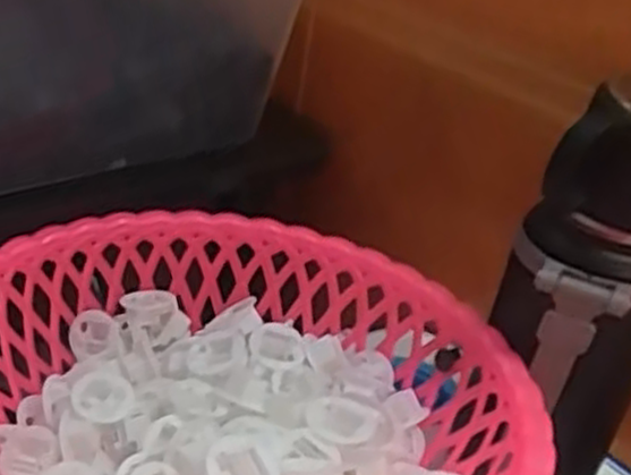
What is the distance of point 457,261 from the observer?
70.2 centimetres

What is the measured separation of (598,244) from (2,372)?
0.32m

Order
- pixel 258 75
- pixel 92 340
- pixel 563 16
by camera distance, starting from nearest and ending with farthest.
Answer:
pixel 92 340 → pixel 563 16 → pixel 258 75

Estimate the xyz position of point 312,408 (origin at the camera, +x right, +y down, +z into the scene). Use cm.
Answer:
(-0.2, 8.4, 43.8)

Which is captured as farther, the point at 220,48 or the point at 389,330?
the point at 220,48

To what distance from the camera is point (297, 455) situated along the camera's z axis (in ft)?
1.37

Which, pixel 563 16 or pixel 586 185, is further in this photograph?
pixel 563 16

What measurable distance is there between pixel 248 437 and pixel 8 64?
280 millimetres

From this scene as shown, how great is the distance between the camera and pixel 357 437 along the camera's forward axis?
0.42 meters

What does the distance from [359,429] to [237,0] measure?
310 mm

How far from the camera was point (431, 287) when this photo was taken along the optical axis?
0.53m

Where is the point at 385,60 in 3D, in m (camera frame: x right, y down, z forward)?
(0.049, -0.131, 0.714)

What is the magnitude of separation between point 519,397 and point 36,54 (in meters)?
0.33

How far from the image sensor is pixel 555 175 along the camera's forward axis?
0.44m

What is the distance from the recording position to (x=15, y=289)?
48.7 centimetres

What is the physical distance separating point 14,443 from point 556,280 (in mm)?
276

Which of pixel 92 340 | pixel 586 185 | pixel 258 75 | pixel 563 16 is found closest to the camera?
pixel 586 185

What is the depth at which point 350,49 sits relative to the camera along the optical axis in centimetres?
72.6

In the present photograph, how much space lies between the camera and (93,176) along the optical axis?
1.960 ft

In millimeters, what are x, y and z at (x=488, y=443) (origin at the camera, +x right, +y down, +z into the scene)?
(84, 103, 454)

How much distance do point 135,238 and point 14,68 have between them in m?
0.13

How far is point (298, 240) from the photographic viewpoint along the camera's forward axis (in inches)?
22.09

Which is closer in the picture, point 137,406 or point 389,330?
point 137,406
